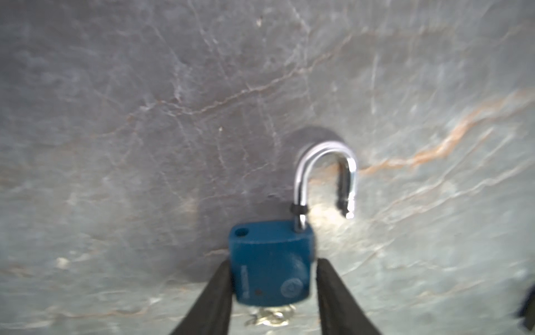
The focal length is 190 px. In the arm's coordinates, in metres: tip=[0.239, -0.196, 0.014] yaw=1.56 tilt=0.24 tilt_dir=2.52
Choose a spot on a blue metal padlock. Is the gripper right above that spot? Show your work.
Blue metal padlock: pixel (272, 248)
Where the gripper would land: (269, 273)
Offset right in the picture ≈ 0.001 m
Offset up in the picture ≈ 0.021 m
Picture right, in the arm's axes = (cos(yaw), sin(yaw)) = (cos(1.56), sin(1.56)) = (0.011, 1.000)
Picture up, in the arm's axes = (-sin(yaw), cos(yaw)) = (-1.000, 0.011)
Move = offset right × picture right + offset up × picture up = 0.001 × (0.011, 1.000) + 0.021 × (-1.000, 0.011) = (-0.021, 0.001) m
Goal = tip + move = (0.239, -0.196) + (-0.021, 0.001) = (0.218, -0.195) m
Length of the move = √((-0.021)² + 0.001²) = 0.021 m
Lined up (within 0.02 m)? 0.021 ≥ 0.02, so no
